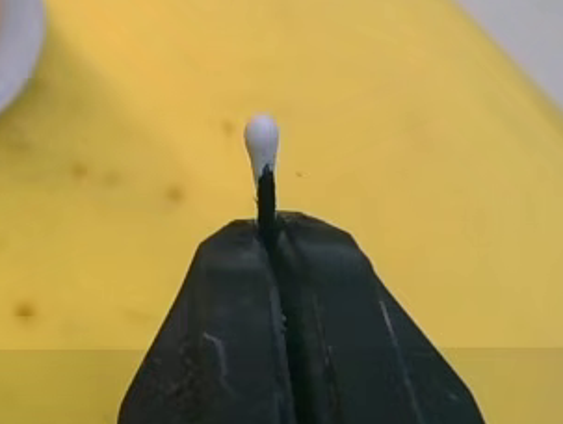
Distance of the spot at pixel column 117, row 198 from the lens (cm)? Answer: 21.7 centimeters.
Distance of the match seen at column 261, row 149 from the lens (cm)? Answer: 11.2 centimeters.
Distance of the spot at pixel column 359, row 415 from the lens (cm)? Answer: 6.4 centimeters.
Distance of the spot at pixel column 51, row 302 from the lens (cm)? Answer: 19.2 centimeters.
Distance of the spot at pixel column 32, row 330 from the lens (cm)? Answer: 18.5 centimeters.
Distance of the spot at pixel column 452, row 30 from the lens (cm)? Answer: 38.5 centimeters.
